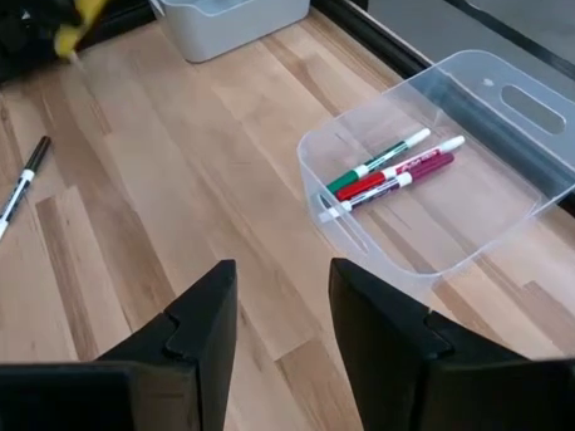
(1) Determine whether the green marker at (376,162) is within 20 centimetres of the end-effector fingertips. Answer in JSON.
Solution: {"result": false}
